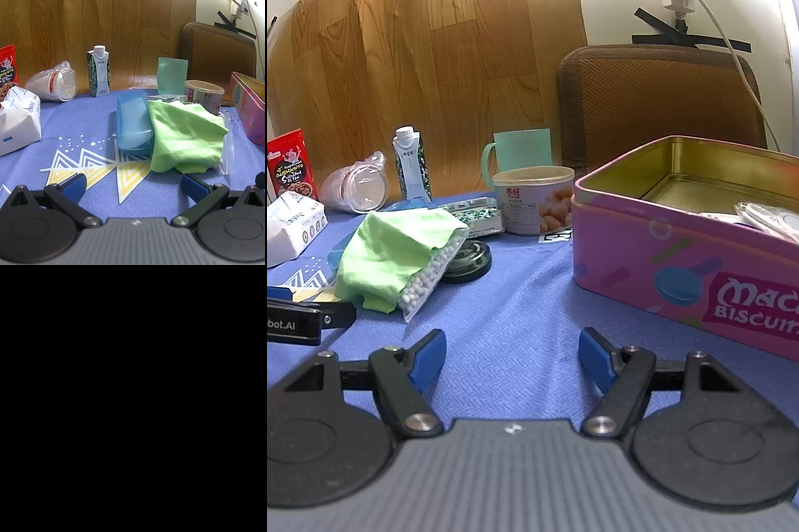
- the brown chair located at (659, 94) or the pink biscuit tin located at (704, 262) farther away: The brown chair.
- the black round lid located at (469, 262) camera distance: 23 cm.
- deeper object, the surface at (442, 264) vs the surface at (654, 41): The surface at (654, 41).
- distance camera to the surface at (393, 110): 49 cm.
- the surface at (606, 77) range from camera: 39 cm.
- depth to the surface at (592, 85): 40 cm.
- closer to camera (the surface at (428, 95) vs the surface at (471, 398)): The surface at (471, 398).
